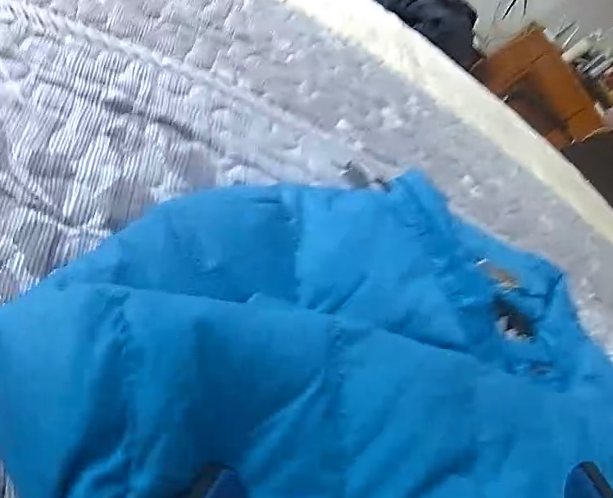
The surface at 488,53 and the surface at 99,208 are 305.7 centimeters apart.
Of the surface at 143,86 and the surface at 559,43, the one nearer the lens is the surface at 143,86.
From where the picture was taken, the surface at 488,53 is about 276.1 centimeters away.
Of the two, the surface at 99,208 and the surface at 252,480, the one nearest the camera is the surface at 252,480.
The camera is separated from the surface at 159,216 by 17.1 centimeters.
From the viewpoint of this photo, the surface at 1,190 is 15.7 centimeters away.
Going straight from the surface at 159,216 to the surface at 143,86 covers 9.3 centimeters.
